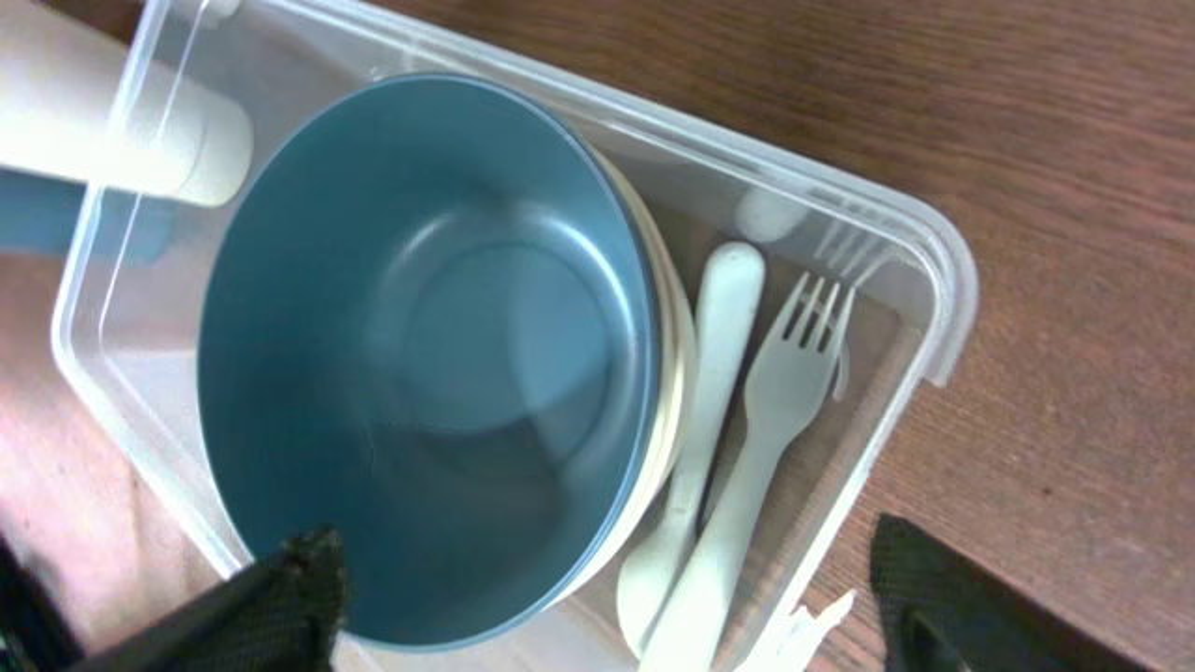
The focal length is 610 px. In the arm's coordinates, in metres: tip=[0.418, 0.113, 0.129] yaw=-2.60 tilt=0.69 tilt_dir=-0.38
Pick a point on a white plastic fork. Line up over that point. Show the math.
White plastic fork: at (790, 374)
Spot straight below the gripper: (763, 467)
Offset right in the image: about 0.010 m
Offset up in the image: about 0.034 m
Image right, in the arm's axes = (cos(yaw), sin(yaw)) = (cos(-2.60), sin(-2.60)) = (-0.857, -0.516)
Image up, in the arm's axes = (-sin(yaw), cos(yaw)) = (0.516, -0.857)
Move = offset right * image right + offset up * image up = 0.010 * (-0.857, -0.516) + 0.034 * (0.516, -0.857) = (0.009, -0.034) m
Target = tip + move = (0.418, 0.113) + (0.009, -0.034) = (0.427, 0.079) m
Length of the move = sqrt(0.009^2 + (-0.034)^2) = 0.035 m
Lined up before moving (within 0.02 m)? 0.035 >= 0.02, so no
